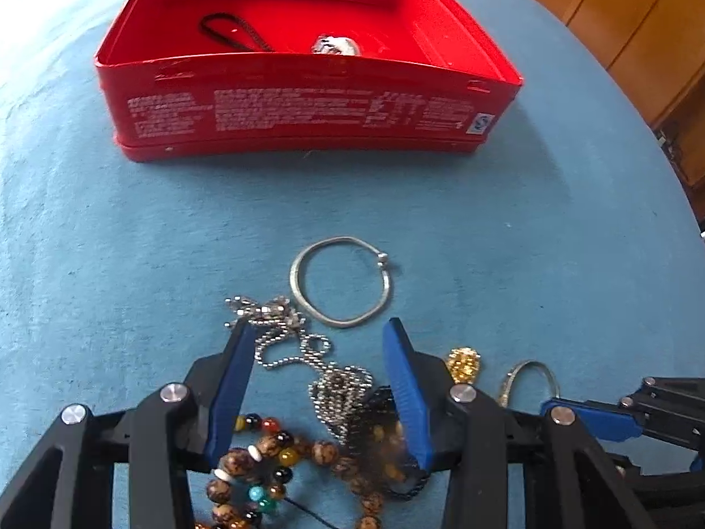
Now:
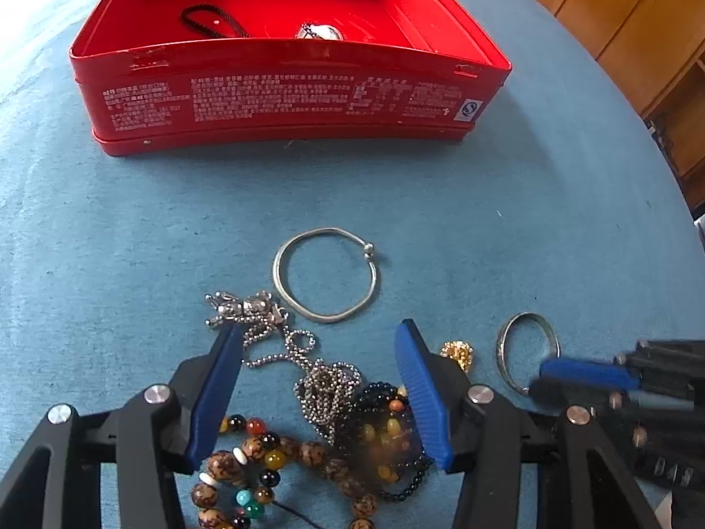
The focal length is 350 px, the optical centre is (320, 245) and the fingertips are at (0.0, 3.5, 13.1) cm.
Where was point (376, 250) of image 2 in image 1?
[389, 259]
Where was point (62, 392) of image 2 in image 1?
[82, 389]
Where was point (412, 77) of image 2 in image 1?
[426, 92]
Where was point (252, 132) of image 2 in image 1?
[271, 142]
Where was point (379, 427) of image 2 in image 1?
[388, 429]
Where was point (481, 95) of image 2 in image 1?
[493, 109]
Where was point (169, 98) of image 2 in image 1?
[192, 108]
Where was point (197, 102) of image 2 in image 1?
[220, 112]
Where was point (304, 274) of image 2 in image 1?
[319, 281]
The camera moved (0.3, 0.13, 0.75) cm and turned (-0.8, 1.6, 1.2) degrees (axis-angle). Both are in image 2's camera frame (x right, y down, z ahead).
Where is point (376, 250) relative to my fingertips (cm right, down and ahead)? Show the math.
Match in image 1: (389, 259)
Lens distortion: small
With the camera's turn undone = (389, 259) rotated by (0.8, -1.6, -1.2) degrees = (379, 253)
Shift in x = 379 − 376 = 3 px, too small to triangulate
Depth ≈ 17.6 cm
Right of the camera = (x − centre x) × depth ÷ focal length = (376 − 320) × 17.6 ÷ 350 = 2.8 cm
Down from the camera = (y − centre y) × depth ÷ focal length = (250 − 245) × 17.6 ÷ 350 = 0.3 cm
Offset = (right, down, depth) − fingertips = (2.8, 0.3, 17.6) − (0.0, 3.5, 13.1) = (2.8, -3.2, 4.5) cm
Is that point where the fingertips would close? no
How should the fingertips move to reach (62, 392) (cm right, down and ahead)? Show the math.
Match in image 1: (82, 389)
Lens distortion: too large to triangulate
Depth ≈ 11.3 cm
Right of the camera ≈ -11.4 cm
Down from the camera ≈ 6.5 cm
Offset = (right, down, depth) − fingertips = (-11.4, 6.5, 11.3) − (0.0, 3.5, 13.1) = (-11.4, 3.0, -1.8) cm
Is that point where the fingertips would close? no
